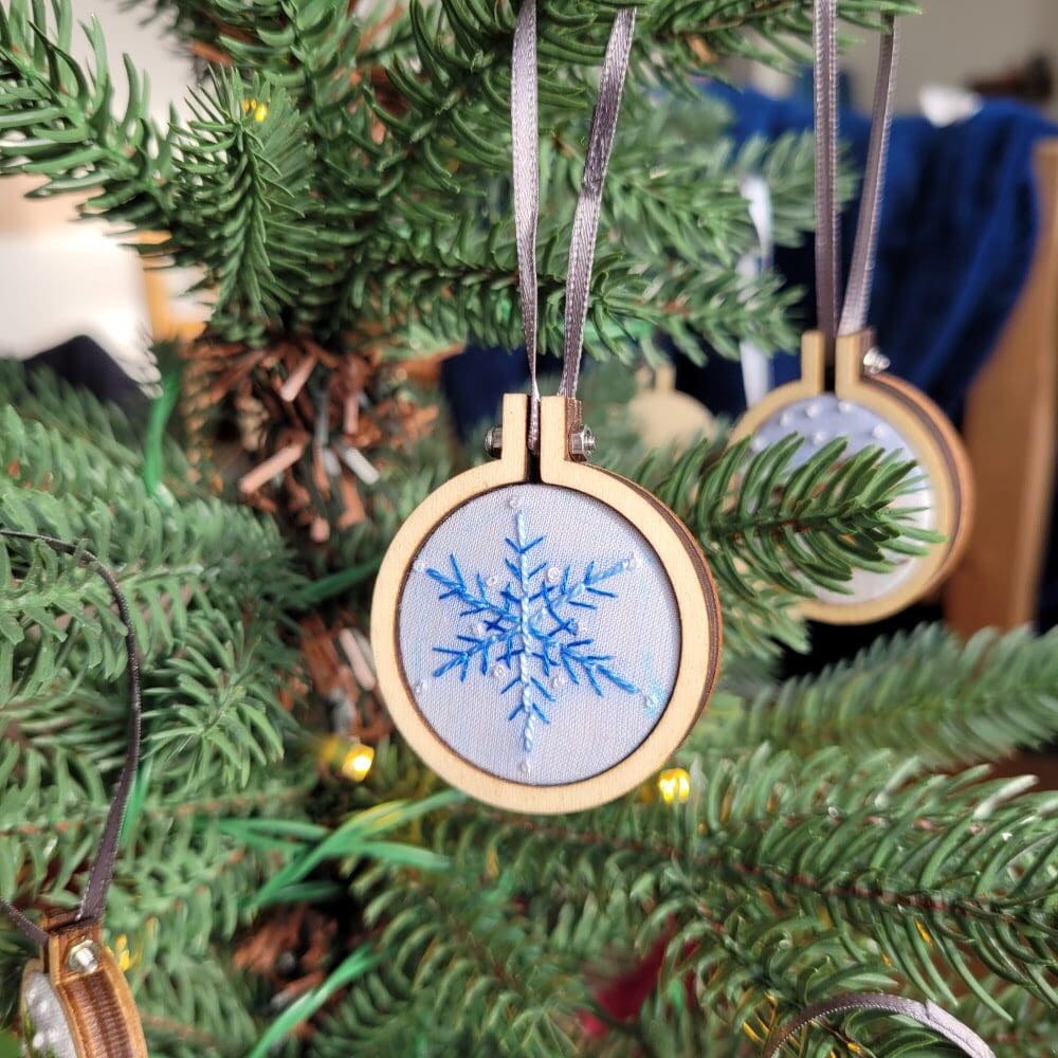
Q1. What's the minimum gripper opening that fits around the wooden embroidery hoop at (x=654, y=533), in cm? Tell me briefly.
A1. Close to 4.6 centimetres.

